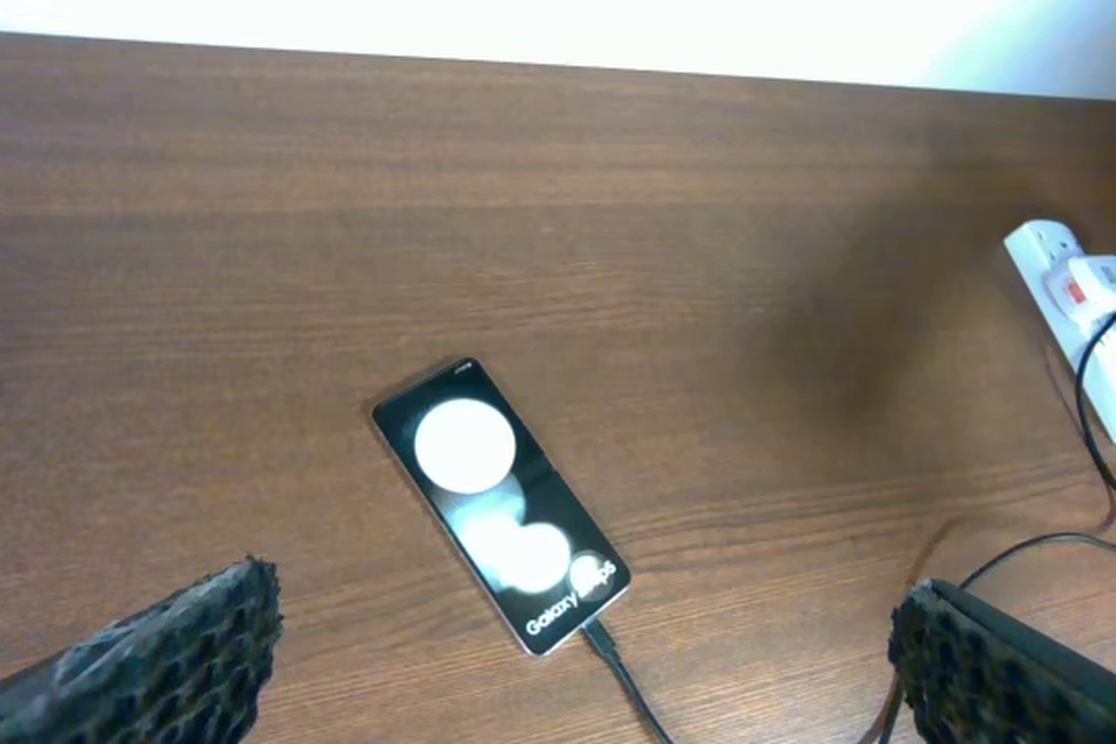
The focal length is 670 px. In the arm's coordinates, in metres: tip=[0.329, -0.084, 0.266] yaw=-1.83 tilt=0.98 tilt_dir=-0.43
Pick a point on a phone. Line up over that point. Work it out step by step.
Phone: at (532, 544)
Spot straight below the gripper: (460, 703)
Error right in the image ≈ 0.032 m
Error up in the image ≈ 0.080 m
Image right, in the arm's axes = (cos(yaw), sin(yaw)) = (cos(-1.83), sin(-1.83)) = (-0.256, -0.967)
Image up, in the arm's axes = (-sin(yaw), cos(yaw)) = (0.967, -0.256)
Move = error right × image right + error up × image up = 0.032 × (-0.256, -0.967) + 0.080 × (0.967, -0.256) = (0.069, -0.051) m
Goal = tip + move = (0.329, -0.084) + (0.069, -0.051) = (0.398, -0.135) m
Length of the move = √(0.069² + (-0.051)²) = 0.086 m
Lined up before the move (within 0.02 m)? 0.086 ≥ 0.02, so no
